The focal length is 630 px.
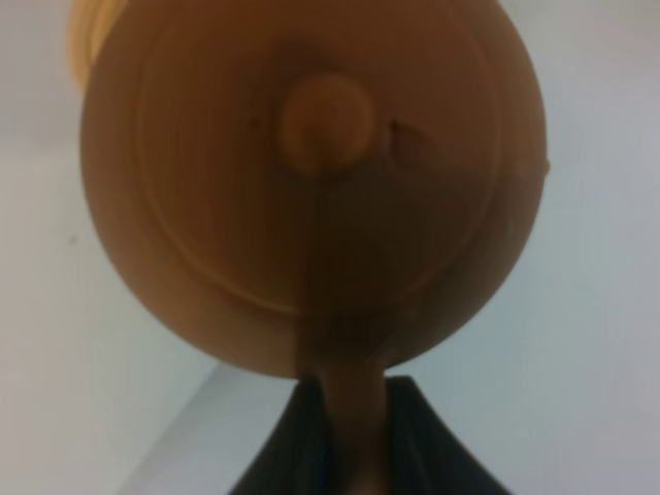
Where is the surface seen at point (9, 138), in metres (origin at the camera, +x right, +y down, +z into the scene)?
(-0.103, -0.035, 0.202)

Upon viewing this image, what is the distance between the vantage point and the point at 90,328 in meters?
0.317

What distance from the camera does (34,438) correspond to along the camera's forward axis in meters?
0.355

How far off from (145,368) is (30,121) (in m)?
0.227

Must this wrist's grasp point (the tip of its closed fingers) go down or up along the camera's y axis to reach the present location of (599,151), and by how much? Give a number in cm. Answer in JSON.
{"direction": "up", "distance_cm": 7.8}

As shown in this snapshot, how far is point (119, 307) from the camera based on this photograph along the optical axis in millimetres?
322

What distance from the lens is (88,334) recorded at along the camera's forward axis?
32.0cm

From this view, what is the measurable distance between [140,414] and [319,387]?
356 mm

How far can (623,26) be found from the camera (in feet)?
0.950

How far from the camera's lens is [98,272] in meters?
0.286

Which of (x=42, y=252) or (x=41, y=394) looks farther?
(x=41, y=394)

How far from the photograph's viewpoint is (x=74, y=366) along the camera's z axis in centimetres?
33.4

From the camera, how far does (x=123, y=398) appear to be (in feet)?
1.331

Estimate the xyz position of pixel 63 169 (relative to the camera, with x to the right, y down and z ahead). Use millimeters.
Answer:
(-97, -28, 228)

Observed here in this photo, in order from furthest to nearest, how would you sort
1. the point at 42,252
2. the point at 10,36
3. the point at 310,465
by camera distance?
1. the point at 42,252
2. the point at 10,36
3. the point at 310,465

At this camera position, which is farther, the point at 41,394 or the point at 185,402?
the point at 185,402

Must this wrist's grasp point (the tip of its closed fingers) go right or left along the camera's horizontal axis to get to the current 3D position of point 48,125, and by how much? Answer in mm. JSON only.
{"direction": "left", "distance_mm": 95}

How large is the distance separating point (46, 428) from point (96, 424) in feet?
0.134

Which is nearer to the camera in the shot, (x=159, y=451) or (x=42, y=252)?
(x=42, y=252)

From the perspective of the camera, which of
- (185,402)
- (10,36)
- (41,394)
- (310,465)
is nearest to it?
(310,465)

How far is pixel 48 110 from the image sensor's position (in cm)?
20.3

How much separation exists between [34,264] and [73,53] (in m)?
0.096

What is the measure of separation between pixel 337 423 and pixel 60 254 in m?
0.192

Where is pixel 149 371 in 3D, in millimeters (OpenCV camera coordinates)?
(-117, 79, 403)

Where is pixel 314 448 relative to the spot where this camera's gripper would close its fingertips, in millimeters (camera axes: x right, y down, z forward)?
(-5, -1, -29)

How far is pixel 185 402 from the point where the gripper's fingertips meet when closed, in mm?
346

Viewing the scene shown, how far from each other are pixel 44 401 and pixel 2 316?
0.095 meters
